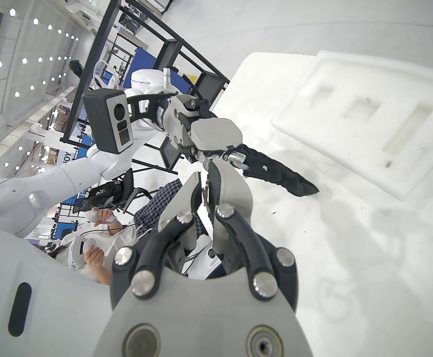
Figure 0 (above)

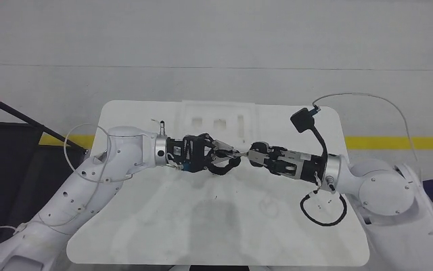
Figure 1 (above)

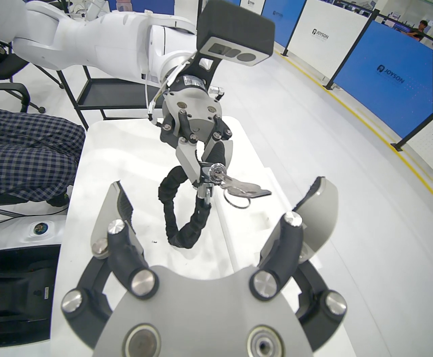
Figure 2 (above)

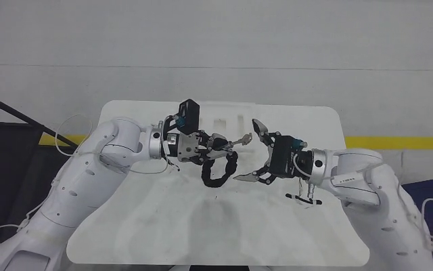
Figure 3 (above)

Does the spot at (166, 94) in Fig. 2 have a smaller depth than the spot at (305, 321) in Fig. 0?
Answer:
yes
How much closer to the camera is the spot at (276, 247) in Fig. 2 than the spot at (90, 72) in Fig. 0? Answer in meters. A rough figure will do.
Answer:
0.72 meters
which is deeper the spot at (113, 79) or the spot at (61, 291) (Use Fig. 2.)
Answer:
the spot at (113, 79)
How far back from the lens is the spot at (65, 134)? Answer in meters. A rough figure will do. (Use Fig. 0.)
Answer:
about 0.86 meters
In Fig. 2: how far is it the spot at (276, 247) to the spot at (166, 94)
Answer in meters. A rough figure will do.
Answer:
about 0.21 meters
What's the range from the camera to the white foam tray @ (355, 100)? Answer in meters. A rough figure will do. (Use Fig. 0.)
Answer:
about 0.30 meters
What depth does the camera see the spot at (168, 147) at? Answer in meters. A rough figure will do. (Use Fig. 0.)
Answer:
about 1.42 meters
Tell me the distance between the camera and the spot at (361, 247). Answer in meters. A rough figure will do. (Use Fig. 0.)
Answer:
about 0.26 meters
